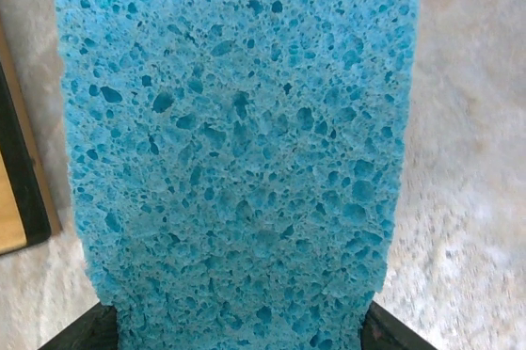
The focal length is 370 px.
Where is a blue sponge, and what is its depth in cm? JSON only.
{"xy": [236, 84], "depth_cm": 7.4}
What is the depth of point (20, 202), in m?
0.156
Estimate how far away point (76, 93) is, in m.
0.077
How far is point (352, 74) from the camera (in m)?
0.073
